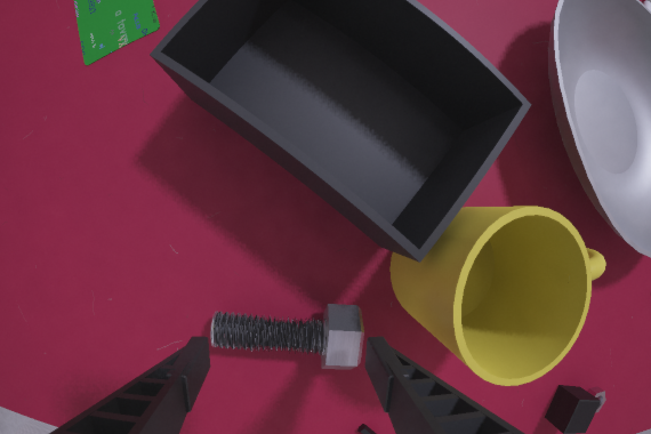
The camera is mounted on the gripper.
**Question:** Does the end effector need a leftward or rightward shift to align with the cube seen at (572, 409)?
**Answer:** right

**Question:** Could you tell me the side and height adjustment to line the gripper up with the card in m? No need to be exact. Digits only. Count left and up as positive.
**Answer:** [0.11, 0.18]

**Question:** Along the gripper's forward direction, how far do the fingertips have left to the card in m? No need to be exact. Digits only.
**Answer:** 0.06

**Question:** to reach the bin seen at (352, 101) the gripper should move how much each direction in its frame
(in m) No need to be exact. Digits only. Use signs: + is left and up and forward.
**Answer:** [-0.03, 0.12, 0.06]

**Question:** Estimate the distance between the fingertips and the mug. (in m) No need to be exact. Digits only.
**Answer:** 0.13

